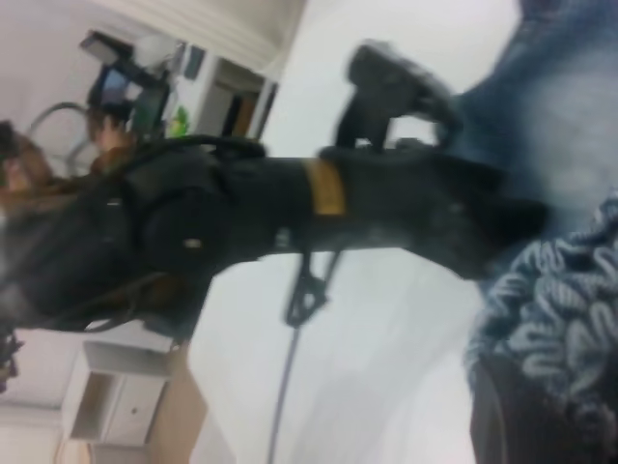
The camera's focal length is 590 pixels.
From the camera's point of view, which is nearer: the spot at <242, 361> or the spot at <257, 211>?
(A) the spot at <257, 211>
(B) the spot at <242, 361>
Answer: A
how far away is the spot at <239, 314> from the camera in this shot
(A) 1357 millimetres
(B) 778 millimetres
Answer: B
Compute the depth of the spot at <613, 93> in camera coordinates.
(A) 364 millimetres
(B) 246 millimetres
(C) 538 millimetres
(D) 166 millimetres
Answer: A
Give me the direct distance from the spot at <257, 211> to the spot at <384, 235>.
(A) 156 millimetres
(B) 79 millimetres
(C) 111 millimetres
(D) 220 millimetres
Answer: B
